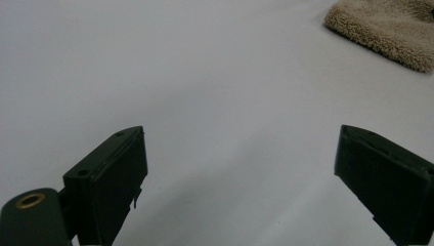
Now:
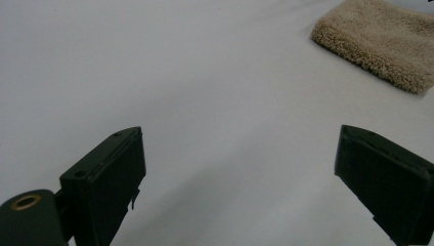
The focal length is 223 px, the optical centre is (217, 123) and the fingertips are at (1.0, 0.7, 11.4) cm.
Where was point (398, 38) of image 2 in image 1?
[405, 22]
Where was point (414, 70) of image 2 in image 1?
[422, 50]
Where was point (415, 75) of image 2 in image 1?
[423, 55]
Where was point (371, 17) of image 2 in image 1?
[379, 4]
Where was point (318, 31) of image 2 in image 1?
[332, 16]
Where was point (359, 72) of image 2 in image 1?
[371, 54]
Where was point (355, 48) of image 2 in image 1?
[367, 32]
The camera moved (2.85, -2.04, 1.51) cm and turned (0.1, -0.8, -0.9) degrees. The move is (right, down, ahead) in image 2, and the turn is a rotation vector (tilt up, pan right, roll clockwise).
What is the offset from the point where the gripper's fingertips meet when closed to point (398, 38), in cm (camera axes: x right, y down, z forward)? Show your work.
Match in image 1: (405, 22)
Lens distortion: small
Without the rotation = (405, 22) rotated by (-0.1, 0.8, 0.9) degrees = (412, 24)
Shift in x = 412 - 398 = 14 px
Pixels from centre = 412 - 217 = 195 px
Depth = (focal length · move right - pixels from centre · move ahead) / shift = (223 · 2.85 - 195 · 1.51) / 14 = (635.55 - 294.45) / 14 = 341.1 / 14 = 24.4 cm
Right of the camera ≈ 20.1 cm
Down from the camera ≈ -9.4 cm
From the fingertips = (right, down, depth) - fingertips = (20.1, -9.4, 24.4) - (1.0, 0.7, 11.4) = (19.1, -10.1, 13.0) cm
Between the fingers? no
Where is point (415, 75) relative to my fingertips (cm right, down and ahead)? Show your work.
Match in image 1: (423, 55)
Lens distortion: small
Without the rotation = (423, 55) rotated by (-0.1, 0.8, 0.9) degrees = (430, 58)
Shift in y = 58 - 75 = -17 px
Pixels from centre = 58 - 123 = -65 px
Depth = (focal length · move down - pixels from centre · move ahead) / shift = (223 · (-2.04) - (-65) · 1.51) / (-17) = (-454.92 - (-98.15)) / (-17) = -356.77 / (-17) = 21.0 cm
Right of the camera ≈ 18.8 cm
Down from the camera ≈ -4.6 cm
From the fingertips = (right, down, depth) - fingertips = (18.8, -4.6, 21.0) - (1.0, 0.7, 11.4) = (17.8, -5.3, 9.6) cm
Between the fingers? no
